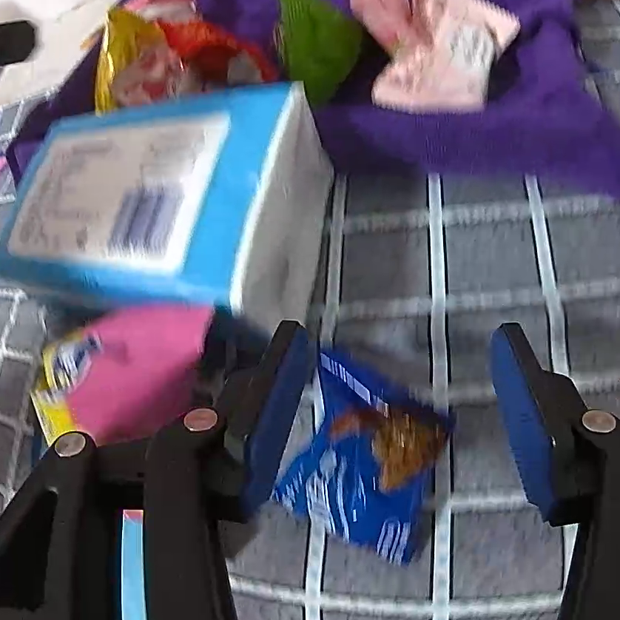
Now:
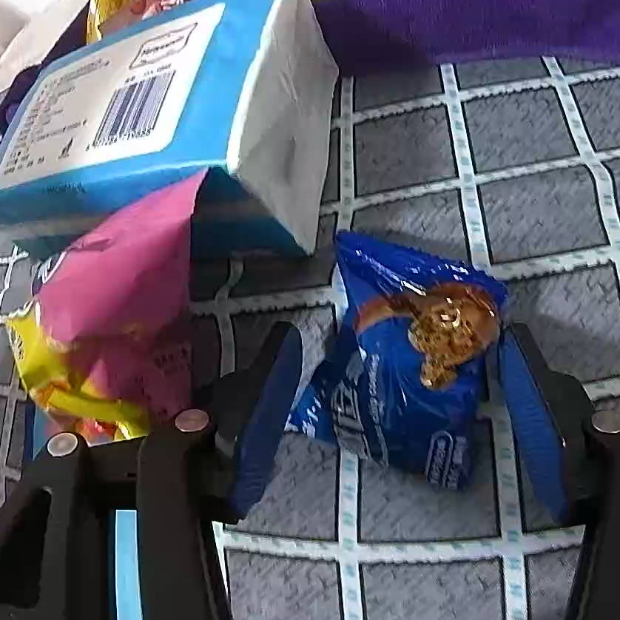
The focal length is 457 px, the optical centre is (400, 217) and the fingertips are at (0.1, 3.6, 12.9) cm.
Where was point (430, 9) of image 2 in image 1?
[423, 134]
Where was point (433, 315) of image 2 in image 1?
[393, 430]
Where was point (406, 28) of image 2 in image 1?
[399, 146]
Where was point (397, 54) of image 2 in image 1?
[389, 163]
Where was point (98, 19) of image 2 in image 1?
[109, 72]
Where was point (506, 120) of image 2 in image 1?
[481, 247]
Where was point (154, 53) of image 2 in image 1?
[163, 157]
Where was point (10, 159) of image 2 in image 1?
[24, 224]
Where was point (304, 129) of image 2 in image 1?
[298, 244]
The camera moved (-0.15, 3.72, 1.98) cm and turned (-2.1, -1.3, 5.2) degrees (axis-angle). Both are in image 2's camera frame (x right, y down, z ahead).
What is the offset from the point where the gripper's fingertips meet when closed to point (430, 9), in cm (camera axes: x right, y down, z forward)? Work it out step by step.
In image 1: (423, 134)
Lens distortion: too large to triangulate
Estimated depth ≈ 15.9 cm
Right of the camera ≈ 1.1 cm
Down from the camera ≈ -7.8 cm
Offset = (right, down, depth) - fingertips = (1.1, -7.8, 15.9) - (0.1, 3.6, 12.9) = (1.0, -11.4, 3.0) cm
Would the fingertips close on that exact spot? no
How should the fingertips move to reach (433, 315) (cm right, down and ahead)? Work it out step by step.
In image 1: (393, 430)
Lens distortion: too large to triangulate
Estimated depth ≈ 11.3 cm
Right of the camera = (x - centre x) × depth / focal length = (433 - 400) × 11.3 / 457 = 0.8 cm
Down from the camera = (y - centre y) × depth / focal length = (315 - 217) × 11.3 / 457 = 2.4 cm
Offset = (right, down, depth) - fingertips = (0.8, 2.4, 11.3) - (0.1, 3.6, 12.9) = (0.7, -1.2, -1.6) cm
Would the fingertips close on that exact spot? maybe
